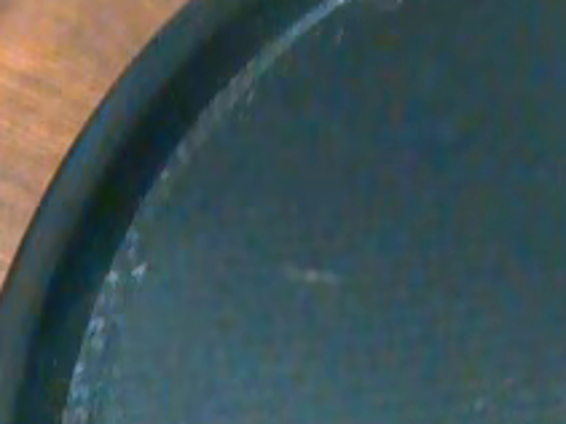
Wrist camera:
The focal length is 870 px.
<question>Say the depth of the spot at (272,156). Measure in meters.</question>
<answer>0.216</answer>
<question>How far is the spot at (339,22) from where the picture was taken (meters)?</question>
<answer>0.231</answer>
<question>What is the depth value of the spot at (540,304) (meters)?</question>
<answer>0.219</answer>
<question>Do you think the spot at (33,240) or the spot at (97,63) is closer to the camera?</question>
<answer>spot at (33,240)</answer>
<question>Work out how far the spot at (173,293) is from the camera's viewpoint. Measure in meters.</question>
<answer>0.201</answer>
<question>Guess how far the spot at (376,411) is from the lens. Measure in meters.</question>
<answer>0.202</answer>
